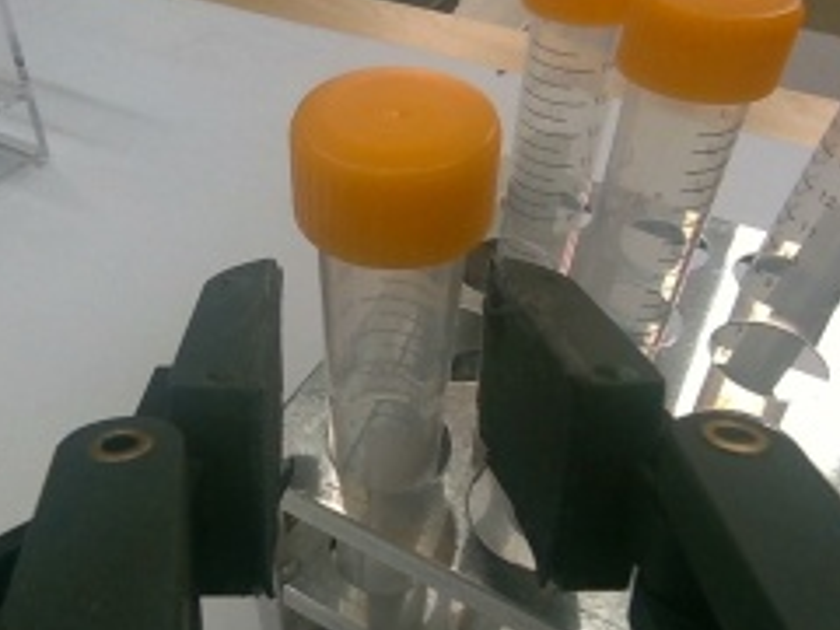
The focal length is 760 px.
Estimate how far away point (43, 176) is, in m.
0.299
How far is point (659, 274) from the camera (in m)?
0.122
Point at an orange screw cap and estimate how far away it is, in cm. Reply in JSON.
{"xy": [712, 26], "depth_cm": 9.4}
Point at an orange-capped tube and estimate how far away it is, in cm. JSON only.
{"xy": [393, 138], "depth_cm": 7.1}
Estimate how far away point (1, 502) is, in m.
0.192
